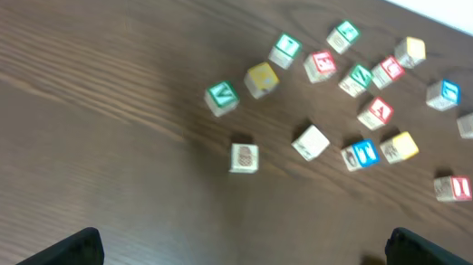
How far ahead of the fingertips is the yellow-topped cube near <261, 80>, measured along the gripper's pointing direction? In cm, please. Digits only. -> 31
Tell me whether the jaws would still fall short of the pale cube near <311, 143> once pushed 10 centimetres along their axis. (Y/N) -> Y
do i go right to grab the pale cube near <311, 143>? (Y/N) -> Y
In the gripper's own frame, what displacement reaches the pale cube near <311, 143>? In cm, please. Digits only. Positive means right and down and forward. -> [9, 9, 26]
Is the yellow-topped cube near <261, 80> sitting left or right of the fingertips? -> right
